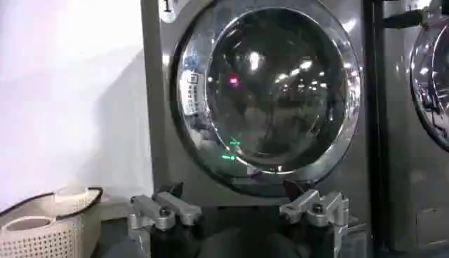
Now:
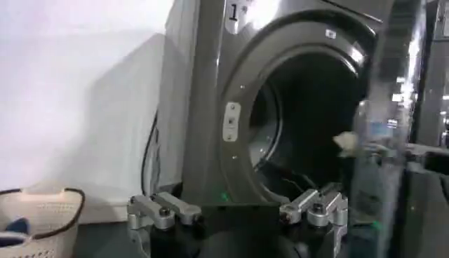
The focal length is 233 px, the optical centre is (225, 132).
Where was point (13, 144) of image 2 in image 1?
[45, 160]
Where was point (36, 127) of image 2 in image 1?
[60, 143]
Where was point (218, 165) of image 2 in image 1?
[179, 134]
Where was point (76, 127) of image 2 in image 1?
[91, 139]
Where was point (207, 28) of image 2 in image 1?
[148, 24]
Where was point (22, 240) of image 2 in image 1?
[49, 222]
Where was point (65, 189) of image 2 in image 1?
[88, 188]
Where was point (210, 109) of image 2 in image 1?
[163, 88]
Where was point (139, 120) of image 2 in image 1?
[143, 123]
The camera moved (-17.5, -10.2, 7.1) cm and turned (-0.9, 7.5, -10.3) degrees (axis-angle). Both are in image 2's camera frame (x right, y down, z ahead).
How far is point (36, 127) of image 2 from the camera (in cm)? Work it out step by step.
In image 1: (60, 143)
Lens distortion: small
With the camera's turn undone = (60, 143) rotated by (0.9, -7.5, 10.3) degrees = (10, 104)
Parallax in x = 10 − 36 = -26 px
Pixels from centre = 10 − 225 = -215 px
Depth = (focal length × move right − pixels from centre × move ahead) ÷ parallax = (233 × (-17.5) − (-215) × 7.1) ÷ (-26) = (-4077.5 − (-1526.5)) ÷ (-26) = -2551 ÷ (-26) = 98.1 cm
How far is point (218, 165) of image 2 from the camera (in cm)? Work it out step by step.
In image 1: (179, 134)
Lens distortion: small
With the camera's turn undone = (179, 134) rotated by (0.9, -7.5, 10.3) degrees = (147, 119)
Parallax in x = 147 − 218 = -71 px
Pixels from centre = 147 − 225 = -78 px
Depth = (focal length × move right − pixels from centre × move ahead) ÷ parallax = (233 × (-17.5) − (-78) × 7.1) ÷ (-71) = (-4077.5 − (-553.8)) ÷ (-71) = -3523.7 ÷ (-71) = 49.6 cm
